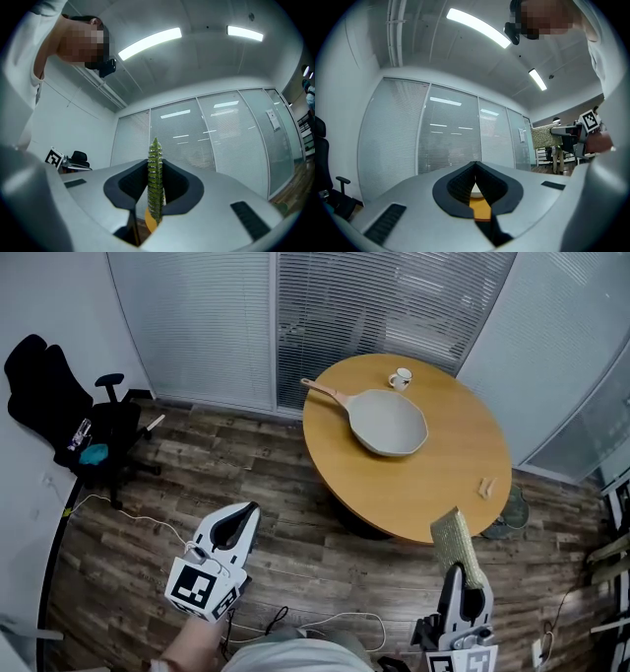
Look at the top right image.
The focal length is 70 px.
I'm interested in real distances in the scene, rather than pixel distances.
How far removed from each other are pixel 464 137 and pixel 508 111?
1.76 meters

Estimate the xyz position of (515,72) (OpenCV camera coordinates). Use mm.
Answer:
(1523, -1931, 2160)

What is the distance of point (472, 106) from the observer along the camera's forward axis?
1589 millimetres

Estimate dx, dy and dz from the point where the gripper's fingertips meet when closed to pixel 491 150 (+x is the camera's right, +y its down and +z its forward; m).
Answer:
(0.355, 0.496, 1.391)

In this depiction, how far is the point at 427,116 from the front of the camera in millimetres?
1080

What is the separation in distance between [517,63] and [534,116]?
2.75 meters

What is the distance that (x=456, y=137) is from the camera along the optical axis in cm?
122.7

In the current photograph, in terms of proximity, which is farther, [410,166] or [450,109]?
[450,109]

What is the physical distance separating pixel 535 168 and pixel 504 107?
2925 mm

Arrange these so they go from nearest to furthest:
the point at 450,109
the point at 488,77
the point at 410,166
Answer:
1. the point at 410,166
2. the point at 450,109
3. the point at 488,77

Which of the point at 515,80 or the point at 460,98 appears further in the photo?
the point at 515,80

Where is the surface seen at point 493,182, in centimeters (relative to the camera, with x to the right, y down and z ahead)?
(2.0, 6.2, 6.7)

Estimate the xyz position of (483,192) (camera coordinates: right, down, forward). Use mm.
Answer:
(12, 92, 80)

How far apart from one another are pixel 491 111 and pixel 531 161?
102.34 inches

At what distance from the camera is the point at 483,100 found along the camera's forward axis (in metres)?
1.85

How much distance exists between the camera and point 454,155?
3.709 ft

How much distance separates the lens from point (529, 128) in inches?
115.47

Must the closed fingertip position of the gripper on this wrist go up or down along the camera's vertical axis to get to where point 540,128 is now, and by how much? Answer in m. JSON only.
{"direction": "up", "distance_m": 0.040}

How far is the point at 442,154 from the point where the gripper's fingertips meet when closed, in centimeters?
113.6

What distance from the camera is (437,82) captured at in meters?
1.31

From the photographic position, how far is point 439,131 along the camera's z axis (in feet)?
3.69

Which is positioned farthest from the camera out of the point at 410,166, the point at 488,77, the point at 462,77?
the point at 488,77

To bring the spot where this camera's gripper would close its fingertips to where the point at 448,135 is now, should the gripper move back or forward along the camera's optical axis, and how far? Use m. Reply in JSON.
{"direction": "forward", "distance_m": 1.066}

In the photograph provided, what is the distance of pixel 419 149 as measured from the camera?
0.90 meters

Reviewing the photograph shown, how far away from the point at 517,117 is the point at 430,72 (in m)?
3.00

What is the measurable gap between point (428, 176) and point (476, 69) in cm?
282.0

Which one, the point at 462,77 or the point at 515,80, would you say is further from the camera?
the point at 515,80
